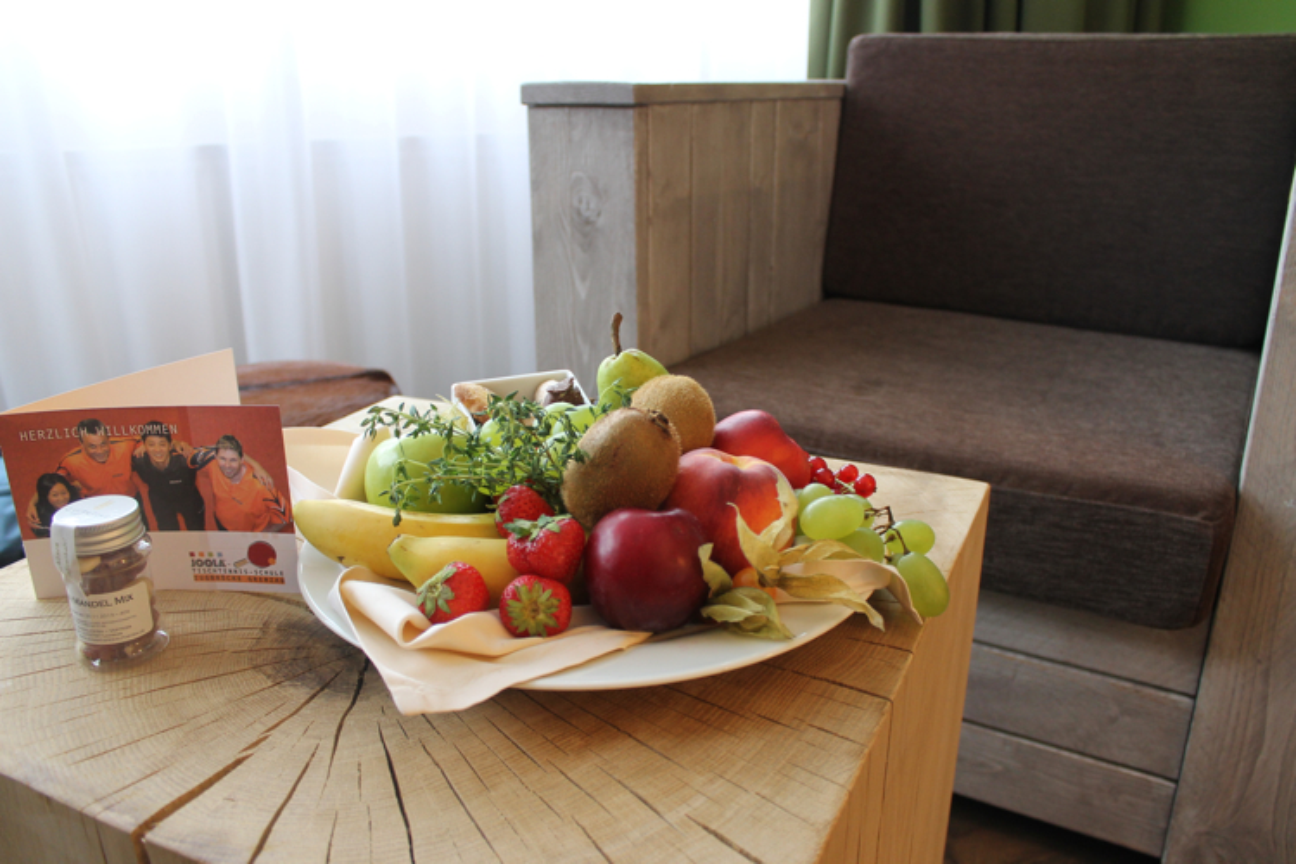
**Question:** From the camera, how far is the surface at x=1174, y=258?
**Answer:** It's about 140.4 cm away.

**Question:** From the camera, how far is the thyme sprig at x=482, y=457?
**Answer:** It's about 68.5 cm away.

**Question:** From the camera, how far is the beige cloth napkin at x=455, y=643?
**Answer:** It's about 59.6 cm away.

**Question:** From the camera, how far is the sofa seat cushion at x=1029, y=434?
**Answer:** It's about 109.2 cm away.

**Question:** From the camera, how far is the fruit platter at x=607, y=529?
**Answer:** It's about 62.1 cm away.

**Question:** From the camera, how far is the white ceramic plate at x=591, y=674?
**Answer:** It's about 58.5 cm away.

